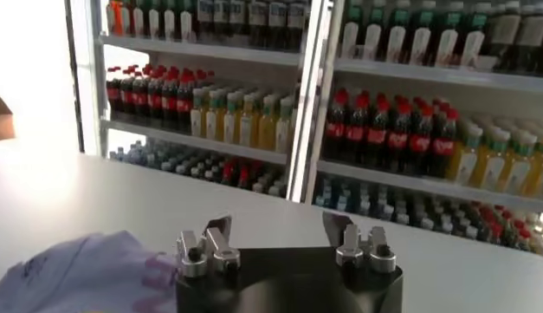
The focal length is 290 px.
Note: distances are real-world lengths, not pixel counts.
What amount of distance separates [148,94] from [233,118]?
0.393 meters

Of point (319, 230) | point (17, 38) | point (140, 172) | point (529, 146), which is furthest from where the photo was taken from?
point (17, 38)

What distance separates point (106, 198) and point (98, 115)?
1880 mm

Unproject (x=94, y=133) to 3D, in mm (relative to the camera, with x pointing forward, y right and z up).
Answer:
(2121, -1308, 173)

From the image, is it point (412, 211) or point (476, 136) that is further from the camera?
point (412, 211)

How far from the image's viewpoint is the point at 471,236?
92.5 centimetres

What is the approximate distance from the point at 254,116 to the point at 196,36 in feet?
1.293

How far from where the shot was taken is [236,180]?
119.7 centimetres

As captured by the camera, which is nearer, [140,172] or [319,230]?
[319,230]

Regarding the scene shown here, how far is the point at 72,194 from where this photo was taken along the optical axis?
0.499 metres

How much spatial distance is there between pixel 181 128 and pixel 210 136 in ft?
0.484

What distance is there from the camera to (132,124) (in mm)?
1235

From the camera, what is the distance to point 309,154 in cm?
98.4

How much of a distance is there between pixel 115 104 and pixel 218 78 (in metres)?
0.478

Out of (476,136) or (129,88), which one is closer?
(476,136)

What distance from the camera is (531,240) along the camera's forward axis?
927 millimetres

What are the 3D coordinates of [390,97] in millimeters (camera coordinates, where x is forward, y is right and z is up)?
(1214, 502, 249)

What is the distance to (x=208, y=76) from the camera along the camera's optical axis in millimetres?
1394

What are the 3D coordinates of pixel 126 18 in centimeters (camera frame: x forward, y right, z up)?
(117.8, -59.6, 56.4)

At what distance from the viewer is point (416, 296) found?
35.1cm

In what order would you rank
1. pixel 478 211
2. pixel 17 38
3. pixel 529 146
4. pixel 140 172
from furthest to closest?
1. pixel 17 38
2. pixel 478 211
3. pixel 529 146
4. pixel 140 172

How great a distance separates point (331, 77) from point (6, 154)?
882 millimetres

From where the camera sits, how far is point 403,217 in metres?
0.996
